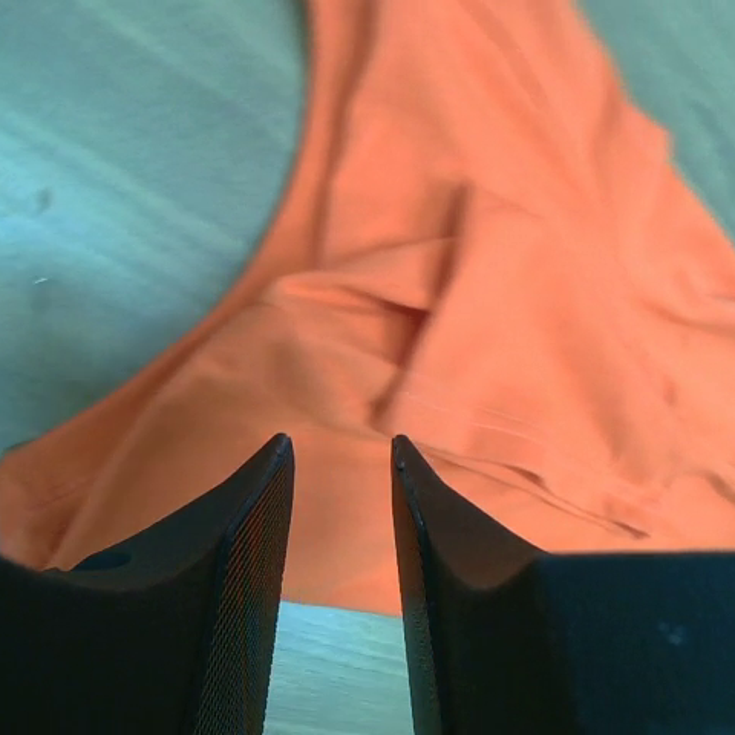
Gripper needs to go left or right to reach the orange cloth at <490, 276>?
Right

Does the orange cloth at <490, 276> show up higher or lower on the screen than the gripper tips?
Higher

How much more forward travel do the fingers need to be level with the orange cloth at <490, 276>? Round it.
About 6 cm

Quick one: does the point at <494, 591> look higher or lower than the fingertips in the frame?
Lower

